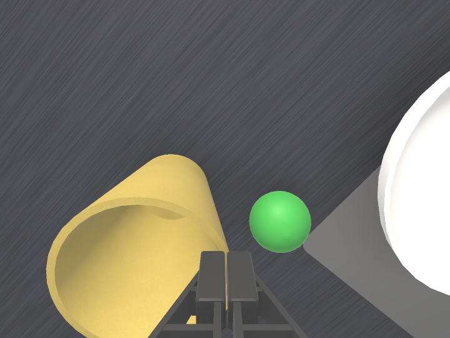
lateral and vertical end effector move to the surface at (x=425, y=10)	right 122 mm, up 103 mm
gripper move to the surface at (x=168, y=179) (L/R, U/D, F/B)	left 25 mm, up 22 mm, forward 31 mm
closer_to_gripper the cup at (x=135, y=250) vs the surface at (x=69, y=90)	the cup at (x=135, y=250)
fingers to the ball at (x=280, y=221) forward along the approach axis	63 mm
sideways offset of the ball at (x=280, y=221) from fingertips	right 33 mm
